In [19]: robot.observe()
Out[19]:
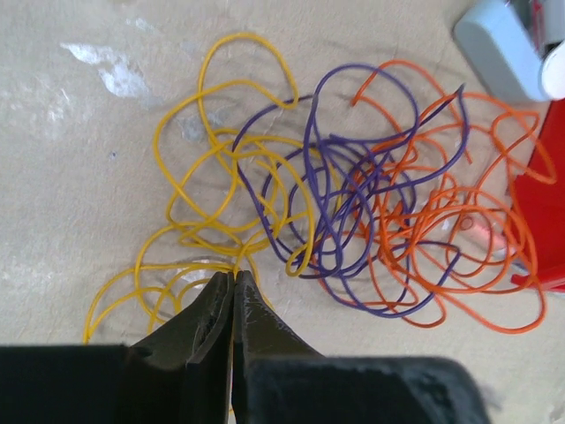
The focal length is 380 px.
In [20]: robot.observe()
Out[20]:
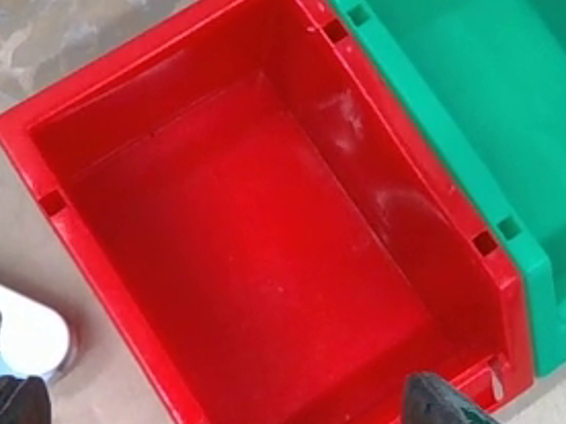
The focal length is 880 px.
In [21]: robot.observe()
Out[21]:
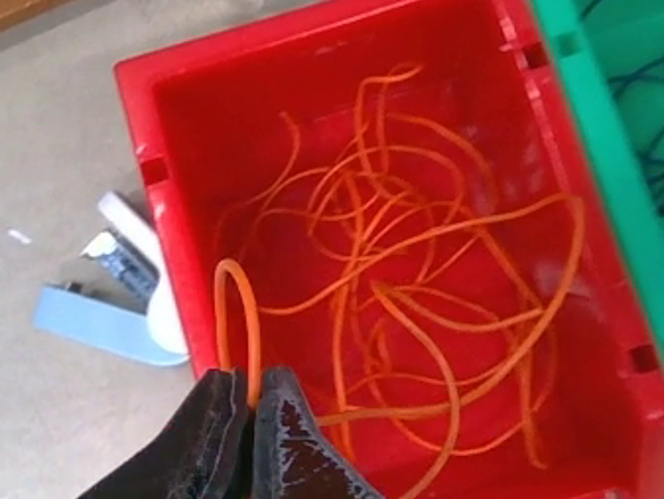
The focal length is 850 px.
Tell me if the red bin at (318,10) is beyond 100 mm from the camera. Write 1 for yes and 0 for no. 1
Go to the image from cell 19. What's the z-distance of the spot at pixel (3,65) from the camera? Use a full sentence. The camera sees the spot at pixel (3,65) at a depth of 139 mm.
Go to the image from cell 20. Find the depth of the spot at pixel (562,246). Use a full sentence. The picture puts the spot at pixel (562,246) at a depth of 377 mm.
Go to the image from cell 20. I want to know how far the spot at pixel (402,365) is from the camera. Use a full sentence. The spot at pixel (402,365) is at a depth of 362 mm.
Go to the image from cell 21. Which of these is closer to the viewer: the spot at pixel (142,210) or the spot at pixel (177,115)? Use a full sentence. Weighing the spot at pixel (142,210) against the spot at pixel (177,115) for camera distance, the nearer is the spot at pixel (177,115).
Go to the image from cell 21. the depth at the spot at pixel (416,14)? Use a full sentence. In camera coordinates, the spot at pixel (416,14) has a depth of 250 mm.
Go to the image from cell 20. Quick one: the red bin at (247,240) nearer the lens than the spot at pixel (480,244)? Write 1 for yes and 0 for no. 0
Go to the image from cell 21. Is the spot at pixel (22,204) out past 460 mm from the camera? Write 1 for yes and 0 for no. 0
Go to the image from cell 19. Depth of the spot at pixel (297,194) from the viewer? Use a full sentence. The range from the camera to the spot at pixel (297,194) is 196 mm.
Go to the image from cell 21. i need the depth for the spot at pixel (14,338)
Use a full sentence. From the lens, the spot at pixel (14,338) is about 308 mm away.
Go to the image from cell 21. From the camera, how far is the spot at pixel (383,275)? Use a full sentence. The camera is separated from the spot at pixel (383,275) by 306 mm.
